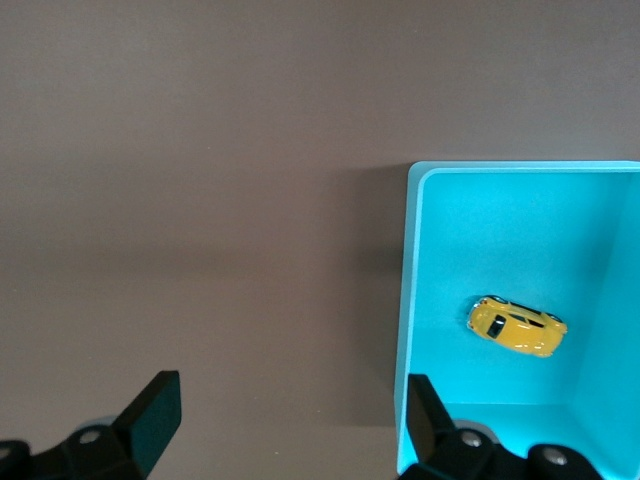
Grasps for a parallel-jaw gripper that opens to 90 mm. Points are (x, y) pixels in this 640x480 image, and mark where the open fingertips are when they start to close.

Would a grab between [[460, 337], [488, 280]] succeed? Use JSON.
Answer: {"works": false, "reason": "slips"}

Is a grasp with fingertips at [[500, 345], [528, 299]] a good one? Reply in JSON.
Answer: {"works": true}

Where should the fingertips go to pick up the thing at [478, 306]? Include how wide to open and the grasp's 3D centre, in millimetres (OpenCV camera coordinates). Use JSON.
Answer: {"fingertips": [[512, 357], [525, 289]], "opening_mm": 87, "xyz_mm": [221, 93, 432]}

